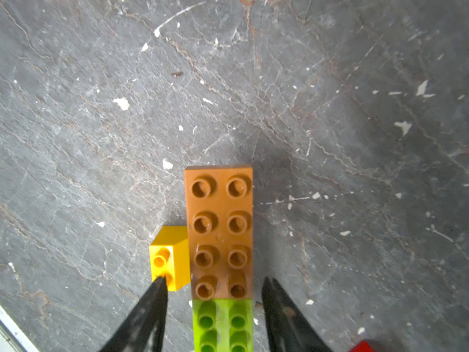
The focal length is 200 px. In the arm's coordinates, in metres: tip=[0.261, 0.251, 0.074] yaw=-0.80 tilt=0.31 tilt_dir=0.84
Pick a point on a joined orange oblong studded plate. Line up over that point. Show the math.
Joined orange oblong studded plate: at (217, 188)
Going straight down, the gripper lands at: (219, 280)
Offset right in the image ≈ -0.001 m
Offset up in the image ≈ 0.043 m
Image right, in the arm's axes = (cos(yaw), sin(yaw)) = (cos(-0.80), sin(-0.80)) = (0.697, -0.717)
Image up, in the arm's axes = (-sin(yaw), cos(yaw)) = (0.717, 0.697)
Move = offset right × image right + offset up × image up = -0.001 × (0.697, -0.717) + 0.043 × (0.717, 0.697) = (0.030, 0.031) m
Target = tip + move = (0.261, 0.251) + (0.030, 0.031) = (0.291, 0.282) m
Length of the move = √(0.030² + 0.031²) = 0.043 m
Lined up already (within 0.02 m)? 0.043 ≥ 0.02, so no
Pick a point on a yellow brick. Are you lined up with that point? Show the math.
Yellow brick: at (169, 247)
Going straight down, the gripper lands at: (219, 280)
Offset right in the image ≈ -0.033 m
Offset up in the image ≈ -0.003 m
Image right, in the arm's axes = (cos(yaw), sin(yaw)) = (cos(-0.80), sin(-0.80)) = (0.697, -0.717)
Image up, in the arm's axes = (-sin(yaw), cos(yaw)) = (0.717, 0.697)
Move = offset right × image right + offset up × image up = -0.033 × (0.697, -0.717) + (-0.003) × (0.717, 0.697) = (-0.025, 0.022) m
Target = tip + move = (0.261, 0.251) + (-0.025, 0.022) = (0.236, 0.273) m
Length of the move = √((-0.025)² + 0.022²) = 0.033 m
Lined up (within 0.02 m)? 0.033 ≥ 0.02, so no
